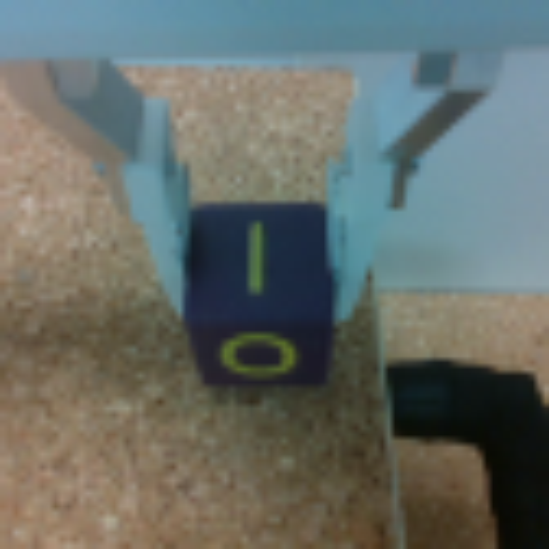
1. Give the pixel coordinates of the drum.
Not in view.
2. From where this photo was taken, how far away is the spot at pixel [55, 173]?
Approximately 25.2 cm.
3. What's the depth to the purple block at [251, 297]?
Approximately 17.9 cm.
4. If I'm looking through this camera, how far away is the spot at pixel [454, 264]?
Approximately 47.3 cm.
